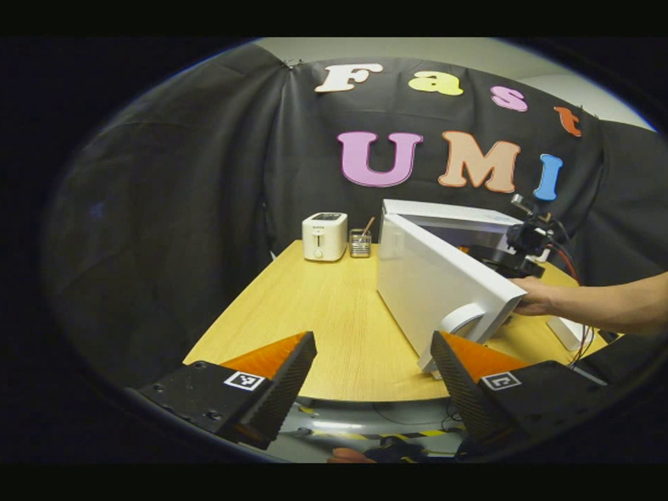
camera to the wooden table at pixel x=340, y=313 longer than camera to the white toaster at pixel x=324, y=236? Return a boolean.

False

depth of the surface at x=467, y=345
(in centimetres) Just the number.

10.8

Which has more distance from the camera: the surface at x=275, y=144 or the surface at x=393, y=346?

surface at x=275, y=144

